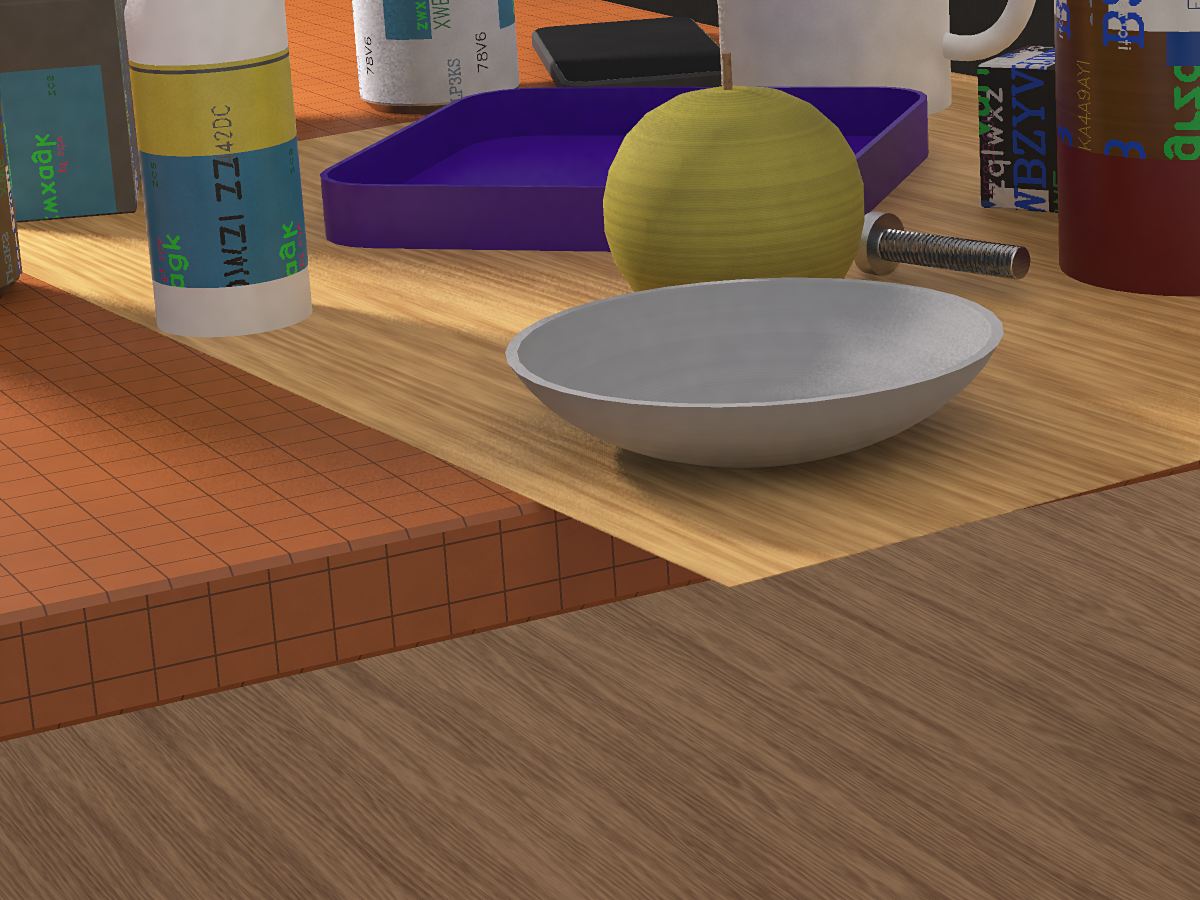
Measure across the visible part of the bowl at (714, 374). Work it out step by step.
Real size ≈ 11.2 cm
Opposite edges: (523, 383), (986, 362)
Apparent size = √((986 − 523)² + (383 − 362)²) = 463 px
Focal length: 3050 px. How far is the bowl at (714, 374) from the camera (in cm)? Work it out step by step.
Distance = focal length × real size ÷ apparent size = 3050 × 11.2 ÷ 463 = 73.8 cm
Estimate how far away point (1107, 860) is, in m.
2.586
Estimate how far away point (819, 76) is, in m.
1.148
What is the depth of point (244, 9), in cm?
87.9
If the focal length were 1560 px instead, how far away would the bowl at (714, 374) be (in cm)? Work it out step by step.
Distance = focal length × real size ÷ apparent size = 1560 × 11.2 ÷ 463 = 37.7 cm
